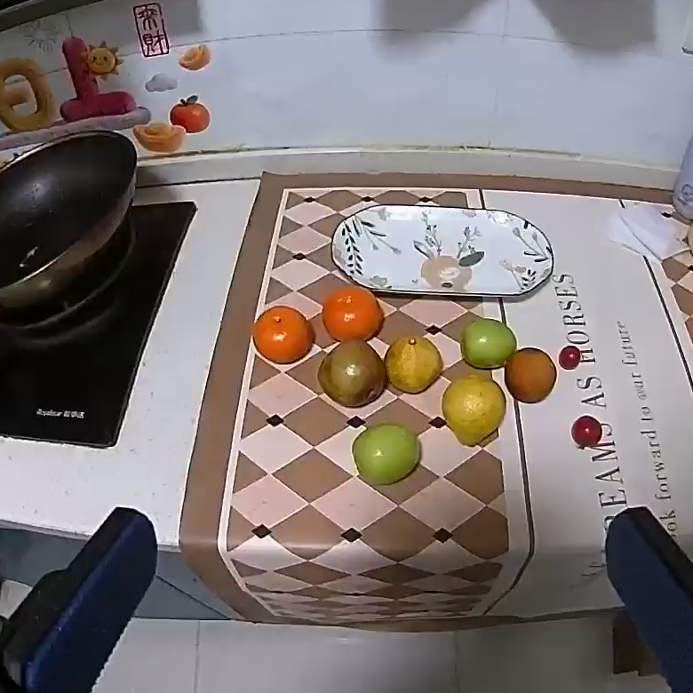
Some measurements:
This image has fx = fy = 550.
Please state which is bigger in real life, the brown pear @ <351, 373> or the oval patterned plate @ <442, 250>. Answer in JSON. Answer: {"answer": "oval patterned plate"}
relative to the oval patterned plate @ <442, 250>, is the checked cloth @ <376, 530> down or up in the photo
Answer in JSON. Answer: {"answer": "down"}
